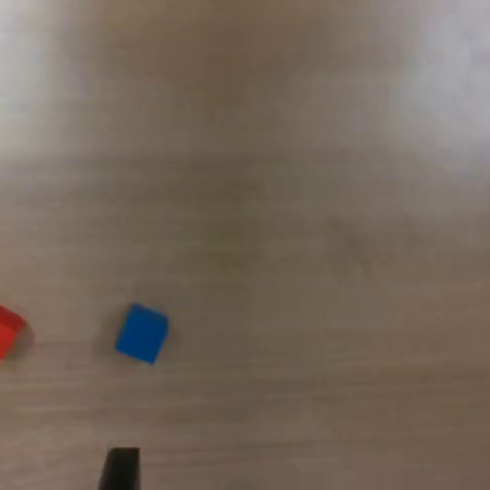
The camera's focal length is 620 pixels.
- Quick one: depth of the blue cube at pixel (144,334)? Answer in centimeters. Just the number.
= 37.1
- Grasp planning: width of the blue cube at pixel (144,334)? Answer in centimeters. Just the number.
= 2.6
